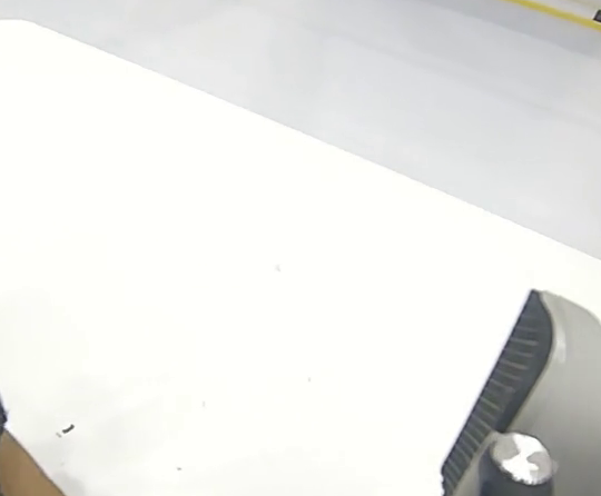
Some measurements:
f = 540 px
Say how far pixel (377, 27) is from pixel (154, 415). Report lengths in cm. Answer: My estimate is 242.1cm.
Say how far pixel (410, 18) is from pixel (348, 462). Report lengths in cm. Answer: My estimate is 255.1cm.
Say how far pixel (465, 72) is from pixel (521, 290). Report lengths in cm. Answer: My estimate is 199.1cm.
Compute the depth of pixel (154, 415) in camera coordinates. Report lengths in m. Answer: Depth: 0.339m.
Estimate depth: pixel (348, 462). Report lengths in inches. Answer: Close to 13.6in.
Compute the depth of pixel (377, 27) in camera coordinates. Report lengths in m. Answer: Looks like 2.470m.
